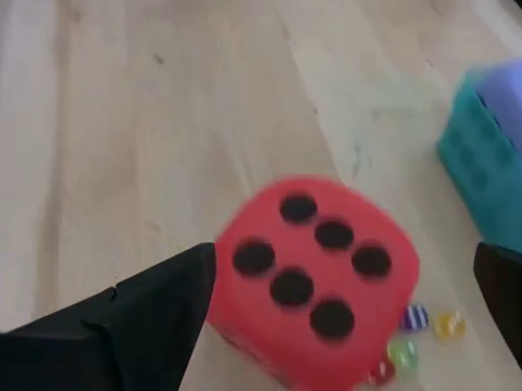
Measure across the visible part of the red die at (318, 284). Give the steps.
True size ≈ 7.7 cm
Endpoints: (232, 220), (388, 337)
Apparent size = sqrt((388 - 232)^2 + (337 - 220)^2) = 195 px
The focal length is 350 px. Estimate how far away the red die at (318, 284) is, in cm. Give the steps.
Depth = focal length * true size / apparent size = 350 * 7.7 / 195 = 13.8 cm
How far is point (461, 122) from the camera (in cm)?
24.8
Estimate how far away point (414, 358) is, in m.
0.20
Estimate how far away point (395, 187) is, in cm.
26.5
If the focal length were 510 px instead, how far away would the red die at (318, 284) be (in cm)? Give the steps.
Depth = focal length * true size / apparent size = 510 * 7.7 / 195 = 20.1 cm
